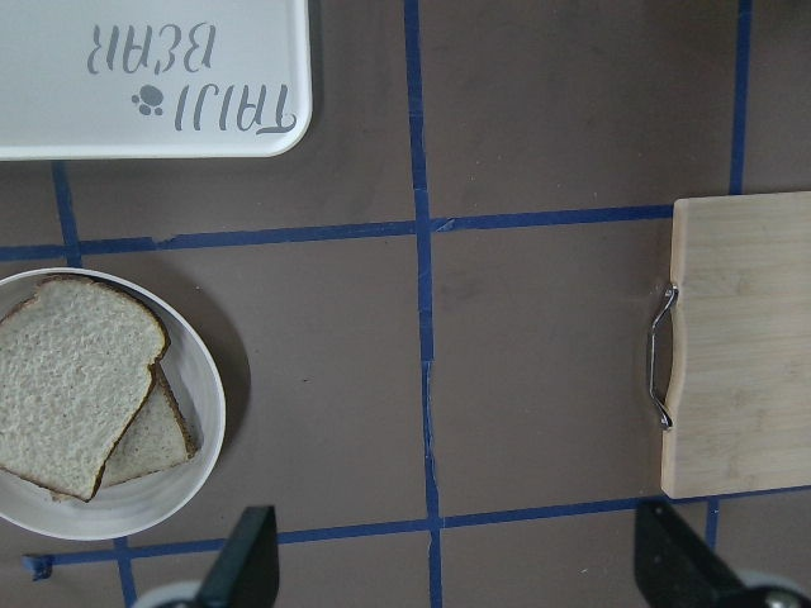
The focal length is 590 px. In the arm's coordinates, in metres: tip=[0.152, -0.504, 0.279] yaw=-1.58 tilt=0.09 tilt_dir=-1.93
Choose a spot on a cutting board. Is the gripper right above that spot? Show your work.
Cutting board: at (739, 392)
Spot straight below the gripper: (392, 328)
Offset right in the image ≈ 0.269 m
Offset up in the image ≈ -0.058 m
Image right, in the arm's axes = (cos(yaw), sin(yaw)) = (cos(-1.58), sin(-1.58)) = (-0.009, -1.000)
Image up, in the arm's axes = (-sin(yaw), cos(yaw)) = (1.000, -0.009)
Move = offset right × image right + offset up × image up = 0.269 × (-0.009, -1.000) + (-0.058) × (1.000, -0.009) = (-0.060, -0.268) m
Goal = tip + move = (0.152, -0.504) + (-0.060, -0.268) = (0.092, -0.772) m
Distance to move = √((-0.060)² + (-0.268)²) = 0.275 m
Lined up (within 0.02 m)? 0.275 ≥ 0.02, so no
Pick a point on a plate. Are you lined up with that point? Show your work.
Plate: at (131, 507)
Spot straight below the gripper: (392, 328)
Offset right in the image ≈ -0.197 m
Offset up in the image ≈ -0.127 m
Image right, in the arm's axes = (cos(yaw), sin(yaw)) = (cos(-1.58), sin(-1.58)) = (-0.009, -1.000)
Image up, in the arm's axes = (-sin(yaw), cos(yaw)) = (1.000, -0.009)
Move = offset right × image right + offset up × image up = -0.197 × (-0.009, -1.000) + (-0.127) × (1.000, -0.009) = (-0.125, 0.198) m
Goal = tip + move = (0.152, -0.504) + (-0.125, 0.198) = (0.027, -0.306) m
Distance to move = √((-0.125)² + 0.198²) = 0.234 m
Lined up (within 0.02 m)? 0.234 ≥ 0.02, so no
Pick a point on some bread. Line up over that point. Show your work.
Bread: at (83, 345)
Spot straight below the gripper: (392, 328)
Offset right in the image ≈ -0.207 m
Offset up in the image ≈ 0.002 m
Image right, in the arm's axes = (cos(yaw), sin(yaw)) = (cos(-1.58), sin(-1.58)) = (-0.009, -1.000)
Image up, in the arm's axes = (-sin(yaw), cos(yaw)) = (1.000, -0.009)
Move = offset right × image right + offset up × image up = -0.207 × (-0.009, -1.000) + 0.002 × (1.000, -0.009) = (0.004, 0.207) m
Goal = tip + move = (0.152, -0.504) + (0.004, 0.207) = (0.156, -0.297) m
Distance to move = √(0.004² + 0.207²) = 0.207 m
Lined up already (within 0.02 m)? 0.207 ≥ 0.02, so no
